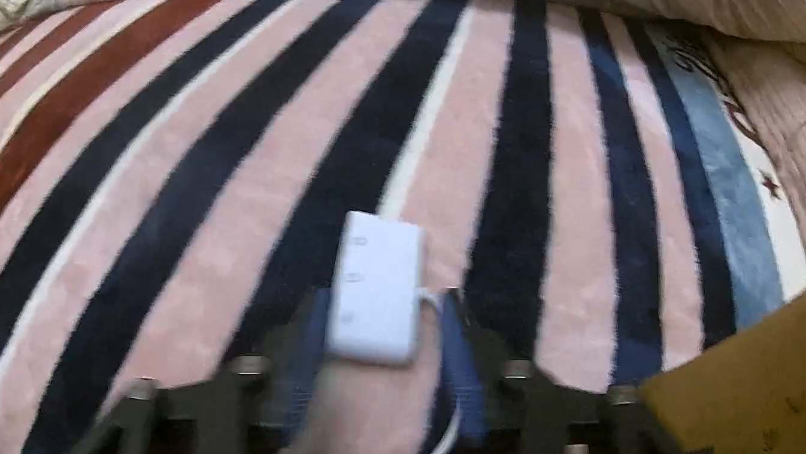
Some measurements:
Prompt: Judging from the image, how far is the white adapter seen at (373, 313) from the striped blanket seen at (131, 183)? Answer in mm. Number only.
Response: 131

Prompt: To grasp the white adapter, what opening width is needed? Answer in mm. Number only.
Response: 29

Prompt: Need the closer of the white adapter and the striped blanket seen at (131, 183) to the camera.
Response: white adapter

